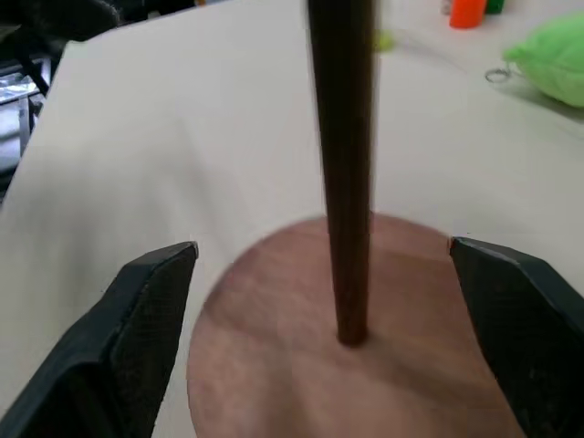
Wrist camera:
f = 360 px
The range from the camera to point (275, 334) is 14.9 cm.
From where the picture was taken, point (526, 298) is about 6.9 cm away.
From the viewpoint of this photo, point (558, 385) is 6.2 cm away.
Between point (98, 257) and point (505, 17), the one more in the foreground is point (98, 257).
distance from point (275, 334) to point (558, 385) is roughly 10.3 cm
Measured in 3D, the distance from point (552, 271) to point (499, 300) is 1.2 cm.
